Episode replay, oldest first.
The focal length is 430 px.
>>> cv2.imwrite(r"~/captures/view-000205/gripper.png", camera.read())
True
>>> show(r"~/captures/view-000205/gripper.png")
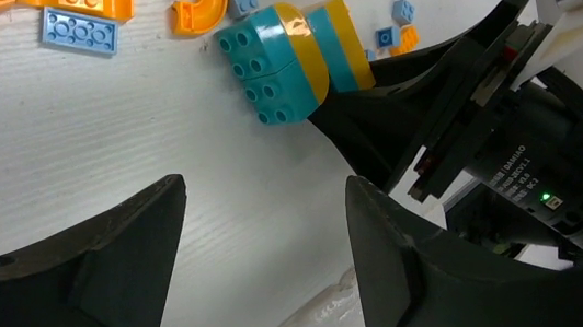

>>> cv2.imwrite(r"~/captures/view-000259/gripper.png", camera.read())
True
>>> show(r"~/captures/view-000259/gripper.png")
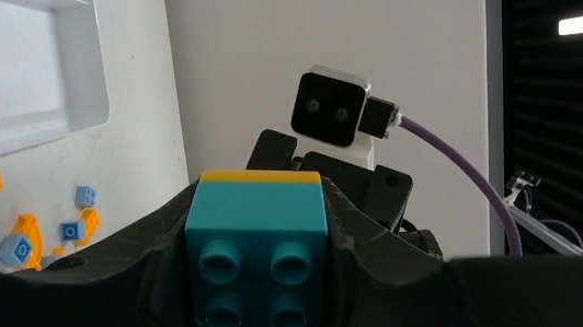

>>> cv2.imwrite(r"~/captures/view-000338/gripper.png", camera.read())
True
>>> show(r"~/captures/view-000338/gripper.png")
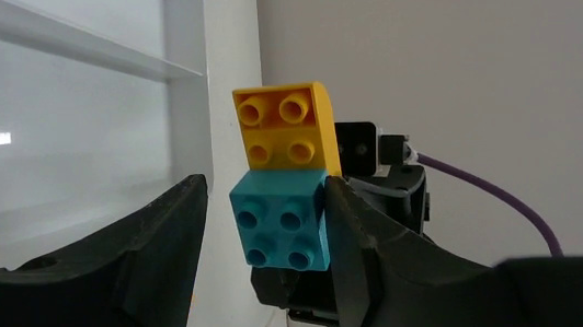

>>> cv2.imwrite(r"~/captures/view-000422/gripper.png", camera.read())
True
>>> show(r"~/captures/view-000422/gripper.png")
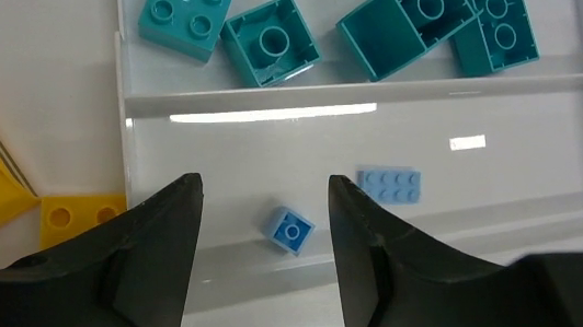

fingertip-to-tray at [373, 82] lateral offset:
right 1.8 inches
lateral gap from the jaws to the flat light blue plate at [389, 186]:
right 2.2 inches
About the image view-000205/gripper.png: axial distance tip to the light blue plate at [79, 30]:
3.0 inches
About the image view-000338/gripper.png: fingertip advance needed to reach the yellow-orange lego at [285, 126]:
0.8 inches
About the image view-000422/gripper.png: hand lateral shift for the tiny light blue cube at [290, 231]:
right 0.3 inches
